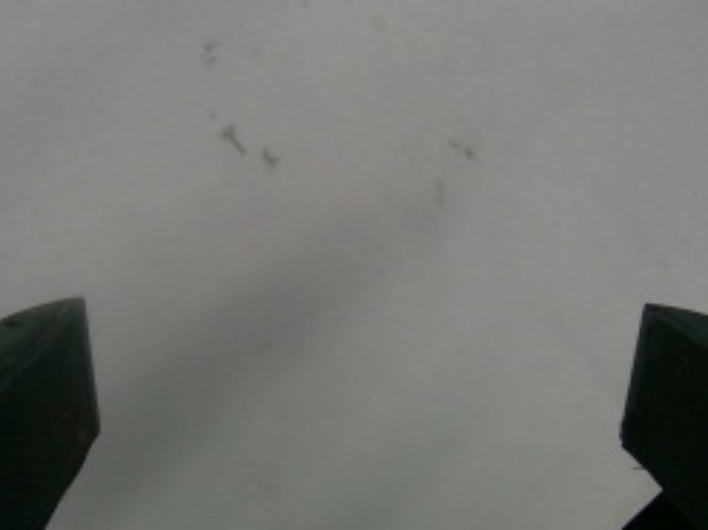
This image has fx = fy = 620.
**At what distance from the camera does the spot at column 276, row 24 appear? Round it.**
17 cm

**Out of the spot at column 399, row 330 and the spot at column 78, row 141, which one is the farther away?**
The spot at column 399, row 330

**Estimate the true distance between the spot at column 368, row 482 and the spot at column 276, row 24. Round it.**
14 cm

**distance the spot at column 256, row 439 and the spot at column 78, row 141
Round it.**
10 cm

